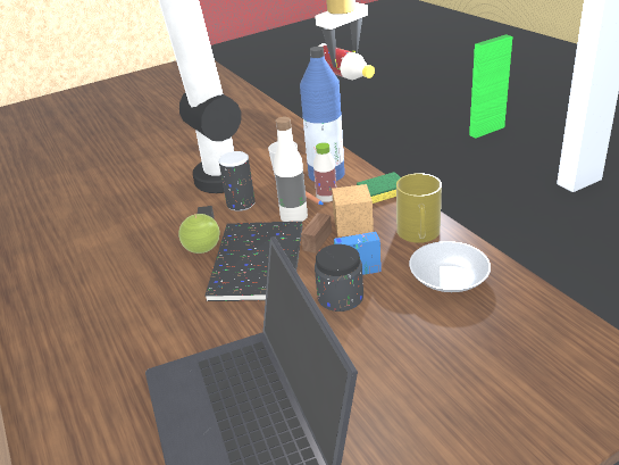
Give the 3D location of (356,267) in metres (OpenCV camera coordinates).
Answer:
(0.079, 0.060, 1.101)

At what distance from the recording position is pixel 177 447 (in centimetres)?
91.6

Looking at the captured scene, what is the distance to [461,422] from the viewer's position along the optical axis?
3.046 ft

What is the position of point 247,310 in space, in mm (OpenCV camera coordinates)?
(-114, 142, 1164)

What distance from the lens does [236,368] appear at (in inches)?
40.62

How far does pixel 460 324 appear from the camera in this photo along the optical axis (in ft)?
3.58

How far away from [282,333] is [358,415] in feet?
0.55

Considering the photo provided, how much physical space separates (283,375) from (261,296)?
20.5cm

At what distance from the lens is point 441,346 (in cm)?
105.4

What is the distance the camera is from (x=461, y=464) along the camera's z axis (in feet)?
2.86

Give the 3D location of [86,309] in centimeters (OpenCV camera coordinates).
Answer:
(-42.1, 14.6, 120.3)

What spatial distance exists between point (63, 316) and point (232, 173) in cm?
45.4

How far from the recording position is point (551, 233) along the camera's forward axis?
2.30 meters

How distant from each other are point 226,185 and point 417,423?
699mm

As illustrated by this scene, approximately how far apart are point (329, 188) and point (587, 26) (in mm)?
1312

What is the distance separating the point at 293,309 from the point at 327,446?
19.3cm

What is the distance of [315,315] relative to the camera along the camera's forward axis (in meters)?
0.85

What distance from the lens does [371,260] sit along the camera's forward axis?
120.6 centimetres
